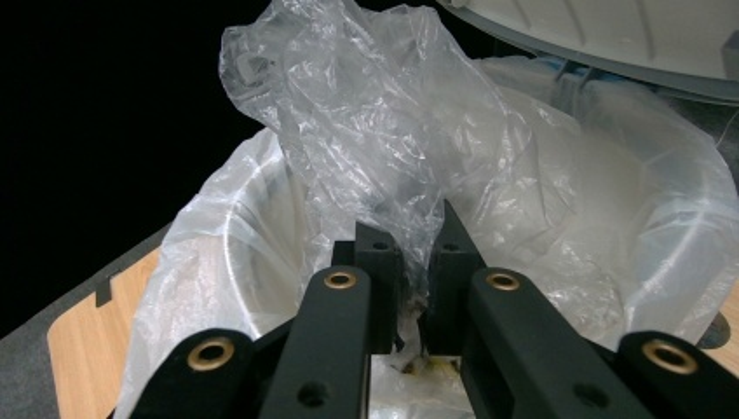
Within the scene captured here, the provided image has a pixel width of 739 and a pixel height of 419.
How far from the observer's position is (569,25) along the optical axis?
0.586 ft

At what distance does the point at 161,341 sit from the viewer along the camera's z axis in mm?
175

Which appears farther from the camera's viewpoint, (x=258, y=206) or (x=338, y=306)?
(x=258, y=206)

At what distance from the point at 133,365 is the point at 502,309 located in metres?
0.17

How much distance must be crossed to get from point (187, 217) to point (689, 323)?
234 millimetres

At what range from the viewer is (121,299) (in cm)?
50.9

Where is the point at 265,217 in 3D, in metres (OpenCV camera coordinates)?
(-0.059, 0.005, 0.216)

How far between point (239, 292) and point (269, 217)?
0.205 feet

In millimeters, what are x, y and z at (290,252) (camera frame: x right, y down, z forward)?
(-48, 27, 233)

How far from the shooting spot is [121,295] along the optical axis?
1.685 ft

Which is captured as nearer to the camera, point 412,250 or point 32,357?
point 412,250

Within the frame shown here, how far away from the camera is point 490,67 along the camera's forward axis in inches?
9.47

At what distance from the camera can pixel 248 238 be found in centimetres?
19.7

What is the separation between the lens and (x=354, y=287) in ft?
0.23

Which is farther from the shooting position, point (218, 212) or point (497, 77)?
point (497, 77)

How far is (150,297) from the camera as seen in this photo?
187 mm

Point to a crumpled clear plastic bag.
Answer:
(366, 131)

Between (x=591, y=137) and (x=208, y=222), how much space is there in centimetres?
20.9
